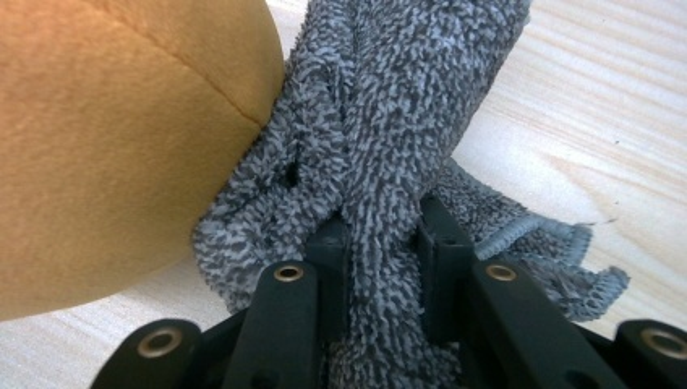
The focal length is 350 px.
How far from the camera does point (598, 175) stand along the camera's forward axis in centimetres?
13.2

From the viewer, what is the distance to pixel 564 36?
14.9cm

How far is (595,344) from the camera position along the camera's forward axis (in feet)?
0.207

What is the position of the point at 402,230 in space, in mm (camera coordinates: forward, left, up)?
(81, -14, -8)

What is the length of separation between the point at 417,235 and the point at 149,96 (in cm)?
6.4

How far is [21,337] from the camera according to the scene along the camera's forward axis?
0.359 feet

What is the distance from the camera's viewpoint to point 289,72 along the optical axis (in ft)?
0.313

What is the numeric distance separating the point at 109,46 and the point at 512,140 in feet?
0.423

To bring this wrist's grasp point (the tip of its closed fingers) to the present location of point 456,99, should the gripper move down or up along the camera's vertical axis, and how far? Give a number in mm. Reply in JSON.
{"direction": "up", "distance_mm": 29}

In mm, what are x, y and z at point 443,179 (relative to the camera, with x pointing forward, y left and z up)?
(114, -32, 5)

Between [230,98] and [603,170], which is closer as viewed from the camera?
[230,98]

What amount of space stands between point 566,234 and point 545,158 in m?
0.045

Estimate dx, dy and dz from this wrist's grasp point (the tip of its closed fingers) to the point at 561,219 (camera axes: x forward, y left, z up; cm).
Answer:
(1.3, -7.0, -0.3)

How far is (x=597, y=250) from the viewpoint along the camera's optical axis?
0.408 ft

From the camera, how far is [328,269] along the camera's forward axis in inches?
2.92

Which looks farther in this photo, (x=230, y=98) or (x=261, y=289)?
(x=230, y=98)

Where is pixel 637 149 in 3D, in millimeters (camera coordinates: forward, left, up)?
(136, -114, 17)

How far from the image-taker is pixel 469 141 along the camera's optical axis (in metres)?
0.134

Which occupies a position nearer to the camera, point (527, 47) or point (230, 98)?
point (230, 98)

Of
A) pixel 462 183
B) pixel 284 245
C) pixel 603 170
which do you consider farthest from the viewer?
pixel 603 170

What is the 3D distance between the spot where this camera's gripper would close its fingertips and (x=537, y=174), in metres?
0.068

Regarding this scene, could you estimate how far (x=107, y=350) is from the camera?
10.9 cm

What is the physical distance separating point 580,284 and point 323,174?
0.240ft

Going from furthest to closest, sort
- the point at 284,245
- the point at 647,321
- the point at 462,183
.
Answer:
1. the point at 462,183
2. the point at 284,245
3. the point at 647,321

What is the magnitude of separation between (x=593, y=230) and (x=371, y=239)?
0.314ft

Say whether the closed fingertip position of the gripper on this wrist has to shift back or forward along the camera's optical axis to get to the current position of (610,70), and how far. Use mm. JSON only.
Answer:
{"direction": "forward", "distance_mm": 33}
